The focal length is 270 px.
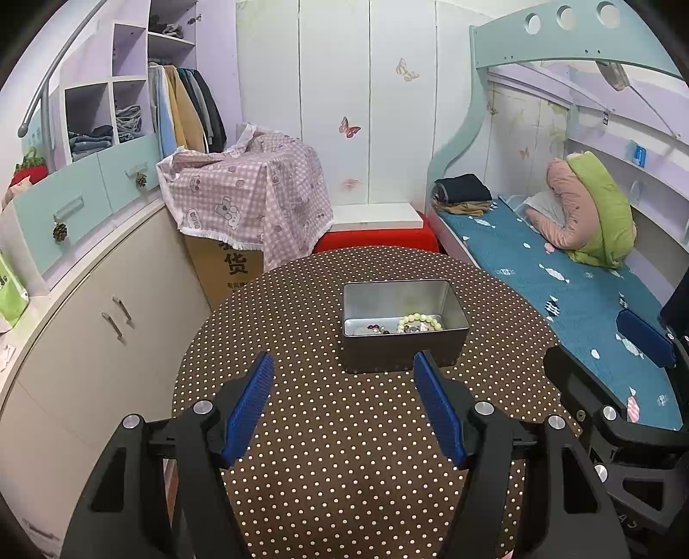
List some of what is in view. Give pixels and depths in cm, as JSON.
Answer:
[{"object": "worktop", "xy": [345, 452], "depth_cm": 23.4}, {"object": "metal tin", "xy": [405, 344], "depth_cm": 28.0}]

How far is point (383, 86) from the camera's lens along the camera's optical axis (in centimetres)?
120.9

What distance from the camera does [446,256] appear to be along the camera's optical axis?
51.5 cm

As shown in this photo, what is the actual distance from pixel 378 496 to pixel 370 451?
0.164ft

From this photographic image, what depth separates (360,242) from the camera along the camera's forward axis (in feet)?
4.70

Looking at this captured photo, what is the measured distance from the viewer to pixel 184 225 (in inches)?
34.58

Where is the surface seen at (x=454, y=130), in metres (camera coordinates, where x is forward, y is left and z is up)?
(1.362, -0.680, 0.995)

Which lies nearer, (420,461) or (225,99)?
(420,461)

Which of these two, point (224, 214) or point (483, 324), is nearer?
point (483, 324)

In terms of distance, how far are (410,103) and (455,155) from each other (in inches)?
17.28

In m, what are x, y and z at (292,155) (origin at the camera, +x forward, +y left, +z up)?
(1.078, 0.242, 0.603)

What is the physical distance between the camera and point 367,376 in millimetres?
308

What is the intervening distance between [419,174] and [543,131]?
1.06m

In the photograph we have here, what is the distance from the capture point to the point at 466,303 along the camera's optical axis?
0.40 meters

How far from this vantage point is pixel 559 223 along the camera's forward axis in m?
1.08

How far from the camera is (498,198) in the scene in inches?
64.09

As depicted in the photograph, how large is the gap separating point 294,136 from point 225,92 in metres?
0.52

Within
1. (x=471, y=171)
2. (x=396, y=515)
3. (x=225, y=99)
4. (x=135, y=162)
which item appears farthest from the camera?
(x=471, y=171)
